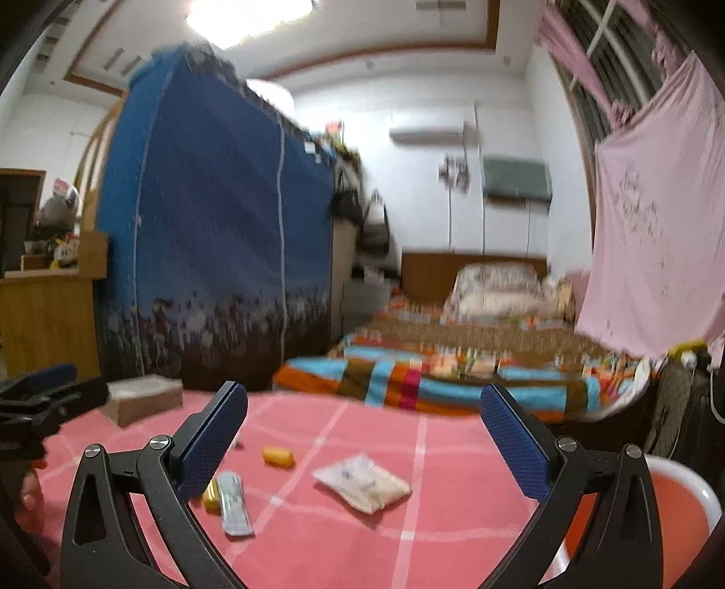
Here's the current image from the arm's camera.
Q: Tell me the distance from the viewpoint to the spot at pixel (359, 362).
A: It's roughly 0.73 m from the lens.
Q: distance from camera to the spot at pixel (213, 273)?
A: Its depth is about 0.94 m.
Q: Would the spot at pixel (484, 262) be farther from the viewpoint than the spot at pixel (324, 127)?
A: nope
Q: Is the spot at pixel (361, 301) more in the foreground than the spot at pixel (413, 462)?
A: nope
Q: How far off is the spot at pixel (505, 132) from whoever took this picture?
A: Depth: 2.22 m.
